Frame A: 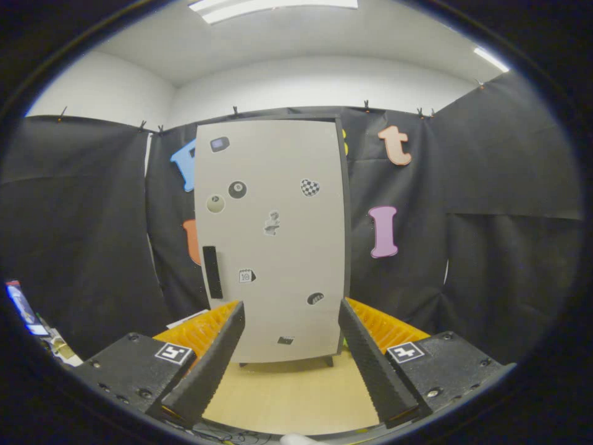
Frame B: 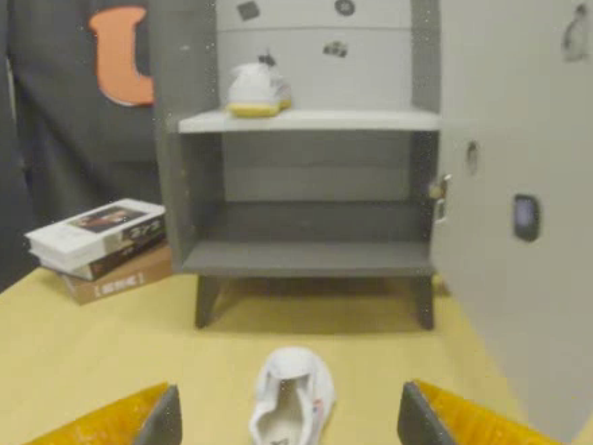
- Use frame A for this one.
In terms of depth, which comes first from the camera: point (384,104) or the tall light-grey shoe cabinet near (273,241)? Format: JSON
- {"value": "tall light-grey shoe cabinet near (273,241)"}
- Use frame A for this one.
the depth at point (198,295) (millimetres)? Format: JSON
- {"value_mm": 1044}
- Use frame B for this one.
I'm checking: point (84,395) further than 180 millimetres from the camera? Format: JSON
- {"value": true}
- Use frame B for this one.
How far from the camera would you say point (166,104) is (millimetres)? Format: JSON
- {"value_mm": 229}
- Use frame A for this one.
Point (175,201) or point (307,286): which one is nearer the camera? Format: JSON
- {"value": "point (307,286)"}
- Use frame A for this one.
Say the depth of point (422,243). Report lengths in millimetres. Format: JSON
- {"value_mm": 989}
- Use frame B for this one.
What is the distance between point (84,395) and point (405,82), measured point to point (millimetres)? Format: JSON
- {"value_mm": 334}
